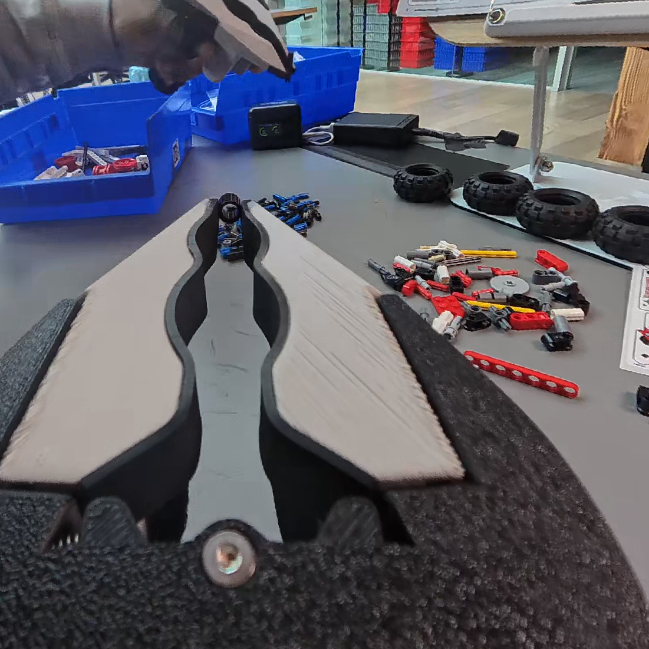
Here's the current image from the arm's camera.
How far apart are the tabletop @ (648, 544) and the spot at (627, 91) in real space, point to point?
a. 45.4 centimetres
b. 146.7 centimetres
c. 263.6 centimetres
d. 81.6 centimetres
c
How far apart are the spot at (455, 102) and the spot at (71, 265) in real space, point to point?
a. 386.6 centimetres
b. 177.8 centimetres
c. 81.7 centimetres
a
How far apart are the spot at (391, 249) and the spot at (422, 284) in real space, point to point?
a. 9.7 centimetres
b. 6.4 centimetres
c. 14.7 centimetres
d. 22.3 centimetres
b
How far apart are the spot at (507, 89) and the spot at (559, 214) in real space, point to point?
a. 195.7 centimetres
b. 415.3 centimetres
b
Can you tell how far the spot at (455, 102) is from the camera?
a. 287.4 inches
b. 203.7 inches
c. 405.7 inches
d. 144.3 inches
d
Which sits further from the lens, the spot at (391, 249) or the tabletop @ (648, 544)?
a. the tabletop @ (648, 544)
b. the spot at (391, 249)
b
